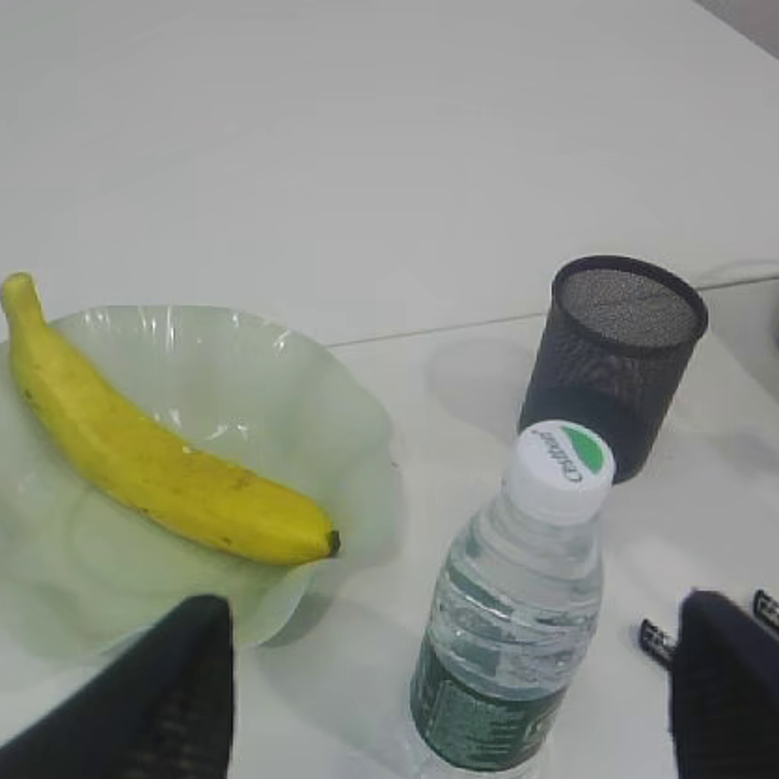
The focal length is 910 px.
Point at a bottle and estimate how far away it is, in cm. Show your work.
Pixel: (517, 601)
Endpoints: (435, 589), (596, 629)
Span in pixels = √((596 - 435)² + (629 - 589)²) = 166 px
Physical span ≈ 5.8 cm
Depth = focal length × physical span / span in pixels = 910 × 5.8 / 166 = 31.8 cm
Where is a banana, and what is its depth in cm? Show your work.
Pixel: (194, 492)
Endpoints: (10, 340), (292, 563)
Span in pixels = √((292 - 10)² + (563 - 340)²) = 360 px
Physical span ≈ 17.3 cm
Depth = focal length × physical span / span in pixels = 910 × 17.3 / 360 = 43.7 cm
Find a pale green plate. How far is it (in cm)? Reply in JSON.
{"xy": [73, 569], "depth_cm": 42.9}
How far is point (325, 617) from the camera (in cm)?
43.3
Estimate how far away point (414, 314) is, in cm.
61.6
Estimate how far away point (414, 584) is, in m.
0.455
